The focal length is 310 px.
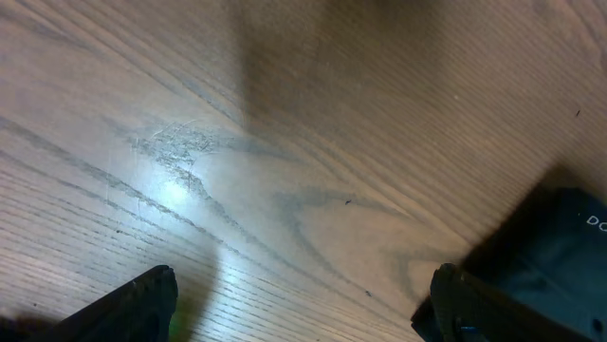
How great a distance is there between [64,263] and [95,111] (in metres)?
0.113

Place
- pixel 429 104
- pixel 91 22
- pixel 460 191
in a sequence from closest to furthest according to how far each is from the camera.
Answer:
pixel 91 22 < pixel 429 104 < pixel 460 191

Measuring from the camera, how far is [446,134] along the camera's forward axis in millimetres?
242

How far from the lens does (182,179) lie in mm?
216

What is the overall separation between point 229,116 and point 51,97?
0.109 meters

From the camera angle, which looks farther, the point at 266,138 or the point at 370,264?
the point at 370,264

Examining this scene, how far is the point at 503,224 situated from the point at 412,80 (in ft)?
0.521

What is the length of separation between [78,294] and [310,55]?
24.2cm

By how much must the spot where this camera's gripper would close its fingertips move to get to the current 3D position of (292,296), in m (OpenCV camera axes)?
(-0.010, 0.071, 0.161)

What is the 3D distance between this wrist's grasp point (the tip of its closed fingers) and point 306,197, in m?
0.141

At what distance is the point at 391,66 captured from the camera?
22.1 centimetres

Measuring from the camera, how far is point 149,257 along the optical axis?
0.745 ft

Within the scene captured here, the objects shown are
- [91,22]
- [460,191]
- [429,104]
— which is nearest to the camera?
[91,22]

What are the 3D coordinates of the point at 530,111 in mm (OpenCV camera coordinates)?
(184, -49, 250)

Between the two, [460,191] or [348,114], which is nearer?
[348,114]

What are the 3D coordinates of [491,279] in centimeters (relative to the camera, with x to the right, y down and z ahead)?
(16.3, 9.5, 26.7)

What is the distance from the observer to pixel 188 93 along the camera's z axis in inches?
8.00

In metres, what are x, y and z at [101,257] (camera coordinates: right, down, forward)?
(-0.148, 0.063, 0.221)

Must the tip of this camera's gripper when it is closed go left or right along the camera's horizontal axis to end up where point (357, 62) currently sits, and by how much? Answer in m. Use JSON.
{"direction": "right", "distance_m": 0.037}

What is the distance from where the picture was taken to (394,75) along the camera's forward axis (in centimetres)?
22.3

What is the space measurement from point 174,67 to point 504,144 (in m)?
0.259

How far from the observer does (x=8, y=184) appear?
0.653 ft

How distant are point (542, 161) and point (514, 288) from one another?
112 mm

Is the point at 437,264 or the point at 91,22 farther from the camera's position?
the point at 437,264

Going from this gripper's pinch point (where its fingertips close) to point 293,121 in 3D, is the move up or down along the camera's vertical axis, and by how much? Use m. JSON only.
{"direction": "up", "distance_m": 0.069}

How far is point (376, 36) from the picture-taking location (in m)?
0.214

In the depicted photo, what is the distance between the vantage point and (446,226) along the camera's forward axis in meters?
0.264
